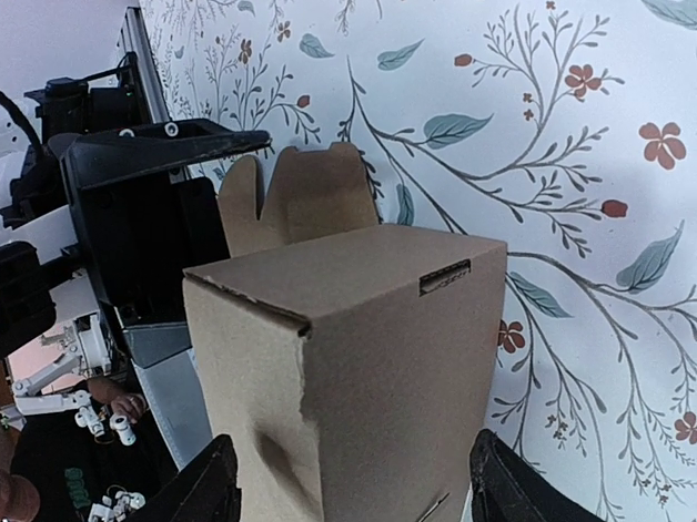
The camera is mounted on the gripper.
Question: Depth to point (359,369), please. In inches, please. Tell me briefly.
Answer: Looks like 3.2 inches.

Question: I'm trying to figure out if point (303,224) or point (337,398) is closer to the camera. Which? Tell me briefly.
Answer: Point (337,398), it seems.

Question: Tell me how far into the scene point (507,17) sits, measured from the camera. In inches, please. Tell me briefly.
Answer: About 4.6 inches.

Question: Would point (115,106) be farther from the viewpoint than point (644,232)?
Answer: yes

Question: What is the distance between the camera and point (124,351), in inches? Tell me briefly.
Answer: About 6.0 inches from the camera.

Question: Calculate the distance from point (644,232) to point (124,351). In inches, please. Tell me briefly.
Answer: roughly 8.5 inches

